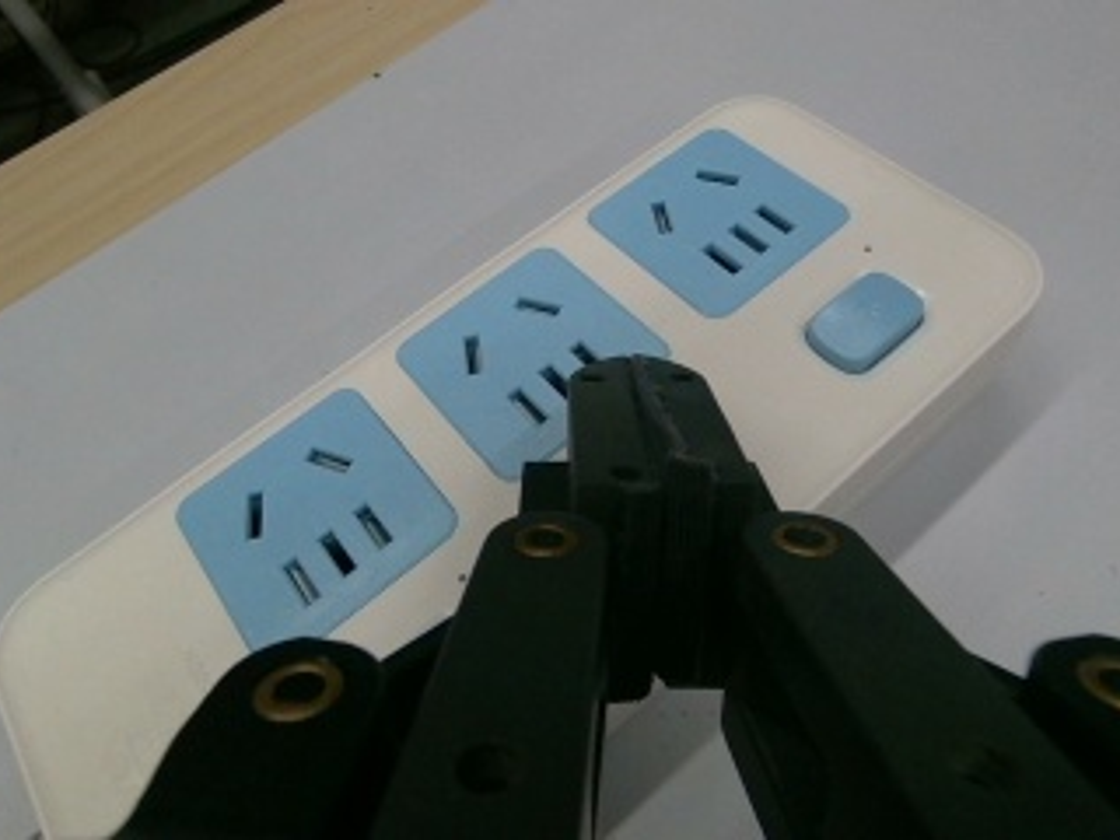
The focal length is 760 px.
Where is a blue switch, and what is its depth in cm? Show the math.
Pixel: (866, 323)
Endpoints: (841, 295), (890, 350)
Size in pixels = sqrt((890 - 841)**2 + (350 - 295)**2) = 74 px
True size ~ 1.2 cm
Depth = focal length * true size / size in pixels = 760 * 1.2 / 74 = 12.3 cm
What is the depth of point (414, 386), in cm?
12.4
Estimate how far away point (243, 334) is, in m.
0.174
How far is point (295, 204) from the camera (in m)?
0.193
